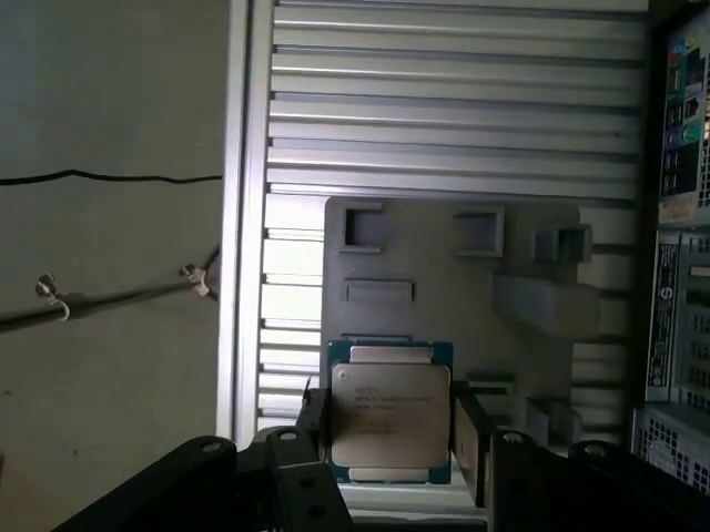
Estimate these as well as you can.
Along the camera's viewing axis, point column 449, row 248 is fifteen inches out.
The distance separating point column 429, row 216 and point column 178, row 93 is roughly forty-three inches.
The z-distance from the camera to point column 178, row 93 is forty-seven inches.
